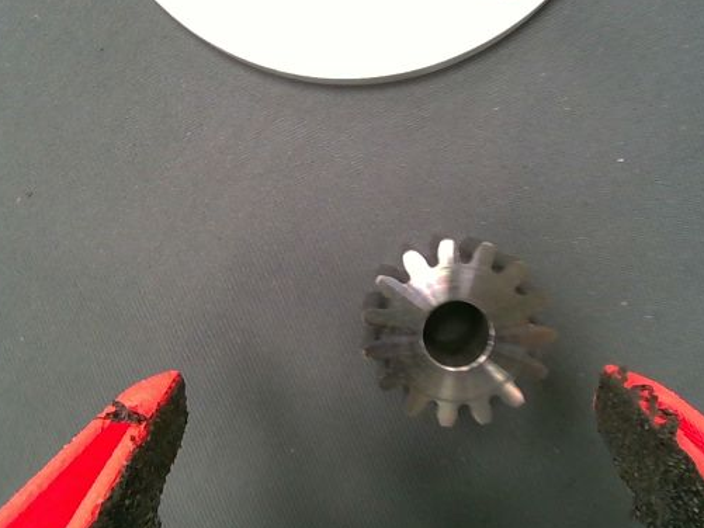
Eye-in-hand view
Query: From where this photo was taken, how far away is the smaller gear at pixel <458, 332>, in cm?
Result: 13.1 cm
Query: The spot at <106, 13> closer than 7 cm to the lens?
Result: no
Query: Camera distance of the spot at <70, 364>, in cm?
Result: 15.3 cm
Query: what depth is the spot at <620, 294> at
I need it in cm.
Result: 14.1 cm
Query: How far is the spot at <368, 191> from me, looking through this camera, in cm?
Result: 14.2 cm
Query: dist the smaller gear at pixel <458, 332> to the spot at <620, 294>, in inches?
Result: 1.8 in
